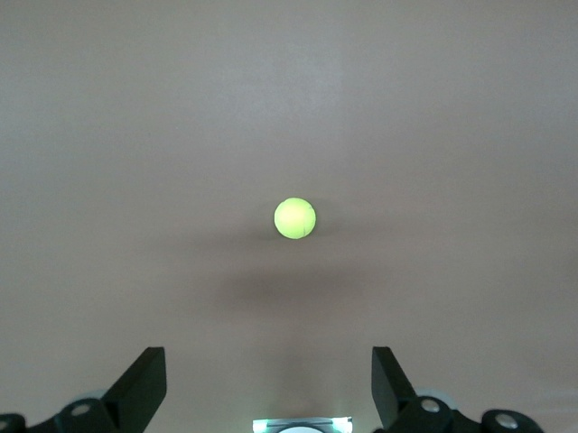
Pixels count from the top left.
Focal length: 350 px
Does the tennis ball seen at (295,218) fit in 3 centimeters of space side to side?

no

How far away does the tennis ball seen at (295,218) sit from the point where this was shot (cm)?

54.1 centimeters

